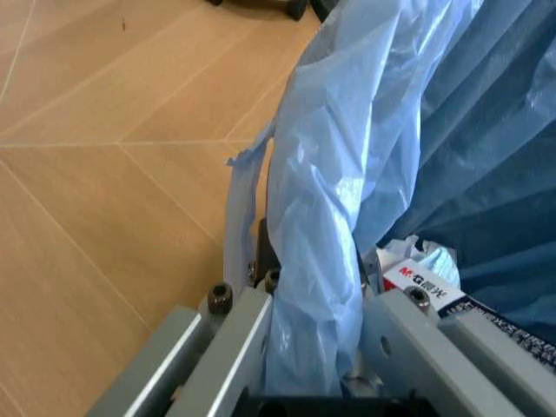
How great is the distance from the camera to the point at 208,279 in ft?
1.464
